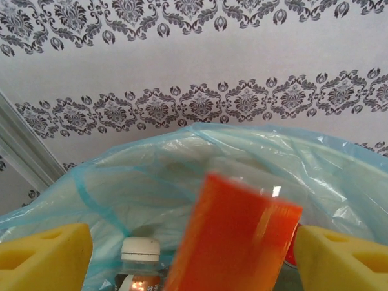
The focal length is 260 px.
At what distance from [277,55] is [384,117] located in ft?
0.638

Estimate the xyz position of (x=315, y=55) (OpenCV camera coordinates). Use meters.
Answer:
(0.137, -0.102, 0.286)

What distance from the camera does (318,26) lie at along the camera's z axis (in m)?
0.262

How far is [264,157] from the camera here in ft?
0.554

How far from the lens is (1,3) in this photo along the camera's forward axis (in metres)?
0.244

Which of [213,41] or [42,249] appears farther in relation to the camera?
[213,41]

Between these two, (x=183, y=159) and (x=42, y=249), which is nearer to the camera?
(x=42, y=249)

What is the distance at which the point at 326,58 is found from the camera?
11.36 inches

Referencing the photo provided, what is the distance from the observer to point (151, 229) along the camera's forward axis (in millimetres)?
228

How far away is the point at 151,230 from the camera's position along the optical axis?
0.750 feet

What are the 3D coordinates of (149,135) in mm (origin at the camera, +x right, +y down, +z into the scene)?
(-67, -15, 384)

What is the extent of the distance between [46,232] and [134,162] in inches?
3.42

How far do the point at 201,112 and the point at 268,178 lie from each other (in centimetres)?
19.0

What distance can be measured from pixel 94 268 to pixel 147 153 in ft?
0.364

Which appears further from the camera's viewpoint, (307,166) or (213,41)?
(213,41)

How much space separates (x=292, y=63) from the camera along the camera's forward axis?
0.294m

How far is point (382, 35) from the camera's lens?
0.268m
